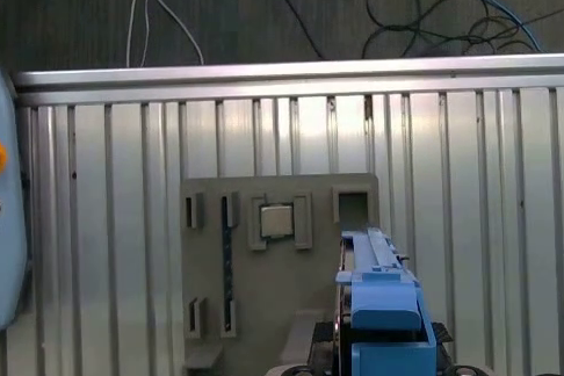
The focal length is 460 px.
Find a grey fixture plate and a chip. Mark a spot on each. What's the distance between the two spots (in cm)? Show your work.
Grey fixture plate: pixel (280, 265), depth ≈ 48.1 cm
Chip: pixel (277, 221), depth ≈ 47.5 cm
Difference across the image ≈ 4.7 cm
Depth difference = 48.1 - 47.5 = 0.6 cm
Straight-line distance = sqrt(difference across the image^2 + depth difference^2) = sqrt(4.7^2 + 0.6^2) = 4.7 cm
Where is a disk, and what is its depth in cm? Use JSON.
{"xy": [382, 348], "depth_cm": 11.8}
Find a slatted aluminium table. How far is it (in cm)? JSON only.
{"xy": [557, 232], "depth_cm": 49.6}
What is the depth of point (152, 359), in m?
0.488
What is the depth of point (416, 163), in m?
0.496
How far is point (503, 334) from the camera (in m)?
0.491
